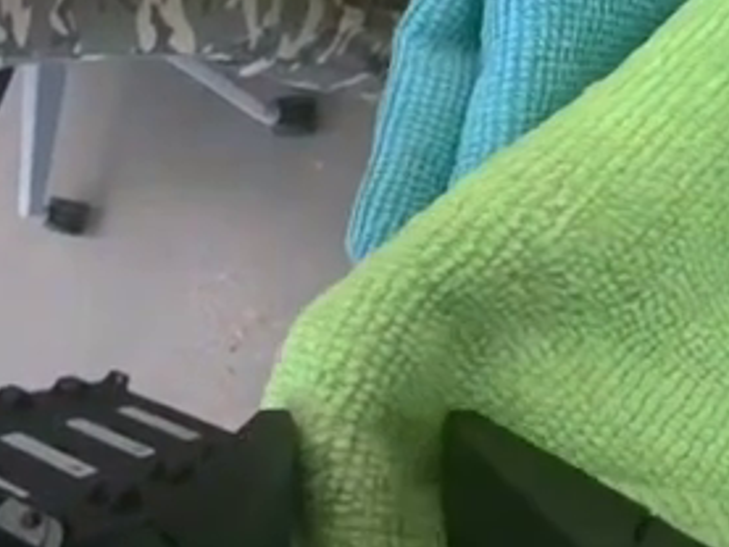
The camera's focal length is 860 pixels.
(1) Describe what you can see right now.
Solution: My black gripper is holding a lime green towel, with a blue towel behind it, and beyond them are a camouflage-patterned surface and grey legs with dark feet on a pale grey floor.
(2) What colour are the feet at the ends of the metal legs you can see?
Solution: They are black.
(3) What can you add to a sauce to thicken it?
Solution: Cornflour mixed with cold water.
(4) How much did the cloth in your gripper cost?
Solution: I can't tell from a photo.
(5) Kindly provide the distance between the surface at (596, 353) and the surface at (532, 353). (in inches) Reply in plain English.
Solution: Straight-line distance, the surface at (596, 353) to the surface at (532, 353): 0.4 in.
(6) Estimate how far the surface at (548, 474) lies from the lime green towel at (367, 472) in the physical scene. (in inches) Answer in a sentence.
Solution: The estimated distance from the surface at (548, 474) to the lime green towel at (367, 472) is 1.0 in.
